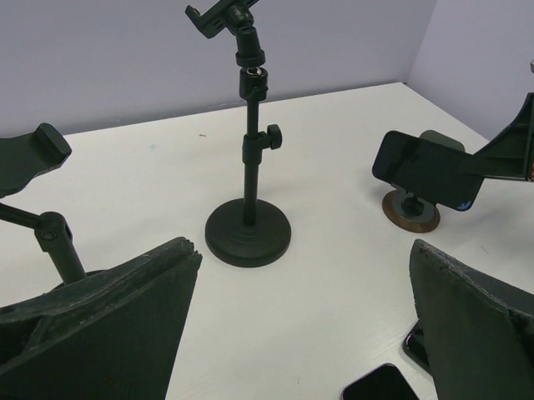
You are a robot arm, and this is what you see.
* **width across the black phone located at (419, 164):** 7.6cm
